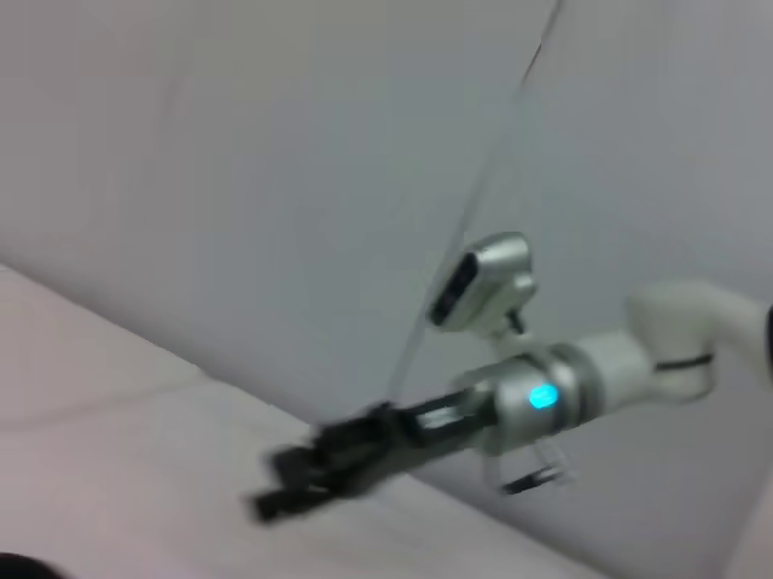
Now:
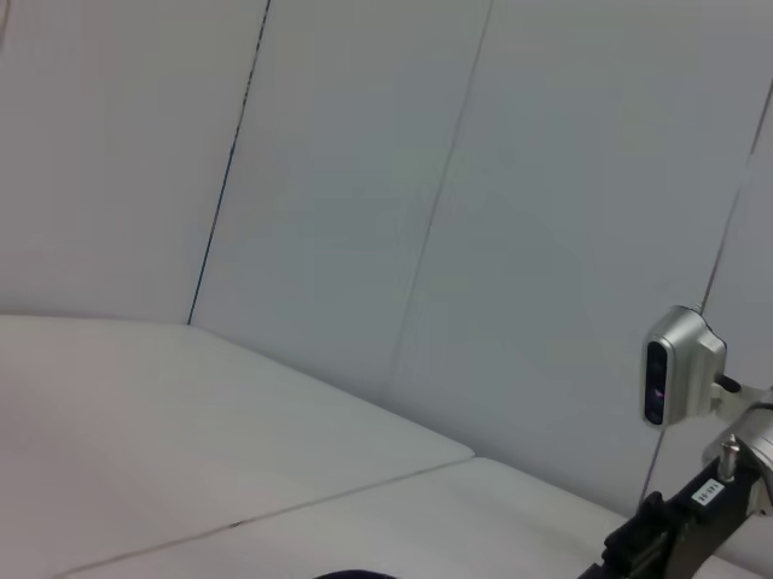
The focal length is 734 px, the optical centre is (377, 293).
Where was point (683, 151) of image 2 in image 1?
[460, 58]
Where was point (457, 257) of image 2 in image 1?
[197, 137]
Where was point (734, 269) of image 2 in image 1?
[491, 197]
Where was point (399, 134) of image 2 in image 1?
out of view
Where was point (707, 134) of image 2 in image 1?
[487, 44]
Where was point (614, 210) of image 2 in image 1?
[380, 112]
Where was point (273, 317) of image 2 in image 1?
out of view
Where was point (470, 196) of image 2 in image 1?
[221, 64]
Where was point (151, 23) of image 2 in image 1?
out of view
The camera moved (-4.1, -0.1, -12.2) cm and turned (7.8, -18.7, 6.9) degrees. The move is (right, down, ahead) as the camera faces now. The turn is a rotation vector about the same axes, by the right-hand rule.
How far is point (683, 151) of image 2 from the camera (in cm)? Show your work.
Match in image 1: (460, 58)
Lens distortion: small
Corrected for the turn = (460, 58) rotated by (-7.8, 18.7, -6.9) degrees = (687, 126)
Disparity in y = 126 - 151 = -25 px
Pixels from centre = 126 - 293 = -167 px
Depth = (focal length * move down - pixels from centre * move ahead) / disparity = (734 * (-0.1) - (-167) * (-12.2)) / (-25) = (-73.4 - 2037.4) / (-25) = -2110.8 / (-25) = 84.4 cm
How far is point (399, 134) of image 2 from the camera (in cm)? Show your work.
Match in image 1: out of view, so can't triangulate
Depth by eye ≈ 99.7 cm
